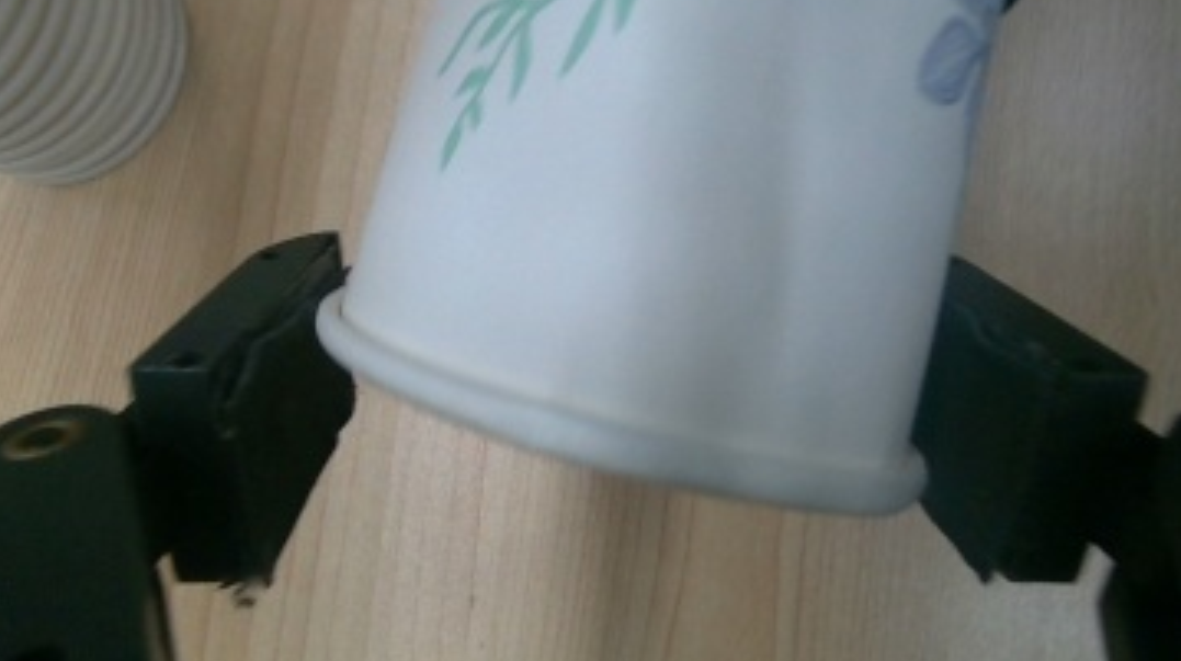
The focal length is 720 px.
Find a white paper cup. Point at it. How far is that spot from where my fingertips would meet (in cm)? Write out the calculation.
Where the fingertips would meet: at (616, 337), depth ≈ 11.4 cm
White paper cup: at (646, 287), depth ≈ 6.4 cm
Forward = object depth - fingertip depth = 6.4 - 11.4 = -5.0 cm
Right of the fingertips ≈ -0.2 cm
Down from the fingertips ≈ -0.8 cm
Distance = √(forward² + right² + down²) = √((-5.0)² + (-0.2)² + (-0.8)²) = 5.1 cm
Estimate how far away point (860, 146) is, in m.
0.07
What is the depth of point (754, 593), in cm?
15.0
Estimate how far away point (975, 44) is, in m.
0.07
